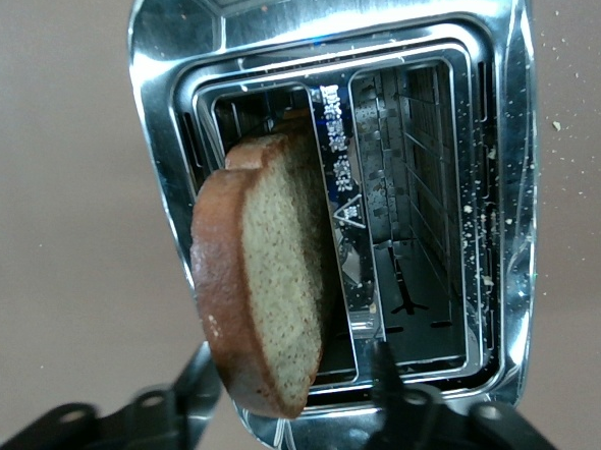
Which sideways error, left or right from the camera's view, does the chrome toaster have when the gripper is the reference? Right
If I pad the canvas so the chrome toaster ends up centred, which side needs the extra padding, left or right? Right
